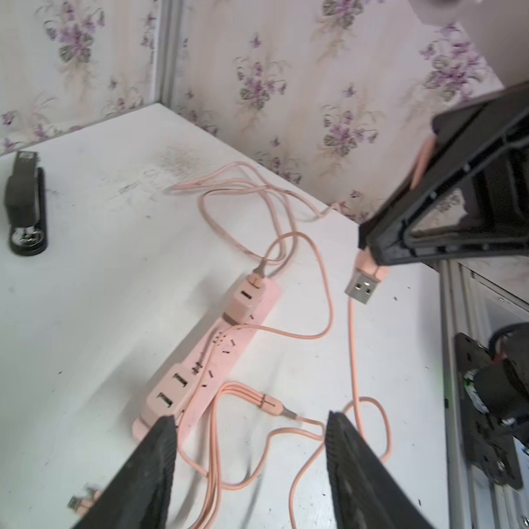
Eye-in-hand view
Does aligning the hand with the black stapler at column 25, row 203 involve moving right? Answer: No
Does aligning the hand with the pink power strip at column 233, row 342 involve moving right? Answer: No
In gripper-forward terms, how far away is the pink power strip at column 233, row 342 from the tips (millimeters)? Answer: 192
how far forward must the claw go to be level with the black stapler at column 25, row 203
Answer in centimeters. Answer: 24.3
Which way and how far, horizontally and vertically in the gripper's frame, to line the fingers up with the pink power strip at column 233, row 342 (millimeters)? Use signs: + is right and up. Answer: (-22, -135)
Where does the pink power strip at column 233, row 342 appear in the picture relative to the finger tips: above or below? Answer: Above
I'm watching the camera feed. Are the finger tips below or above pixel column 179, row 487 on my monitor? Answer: Above
